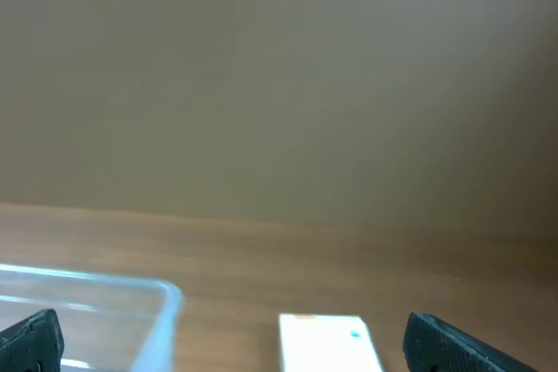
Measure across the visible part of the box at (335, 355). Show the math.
True size ≈ 8.4 cm
Edge pixels: (280, 355), (377, 355)
Size in pixels = 377 − 280 = 97 px
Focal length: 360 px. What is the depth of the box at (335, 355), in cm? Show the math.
Depth = focal length × true size / size in pixels = 360 × 8.4 / 97 = 31.2 cm
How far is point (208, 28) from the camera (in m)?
0.53
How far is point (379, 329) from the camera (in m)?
0.39
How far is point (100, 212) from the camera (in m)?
0.67
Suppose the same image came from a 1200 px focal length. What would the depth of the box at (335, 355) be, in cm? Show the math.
Depth = focal length × true size / size in pixels = 1200 × 8.4 / 97 = 103.9 cm
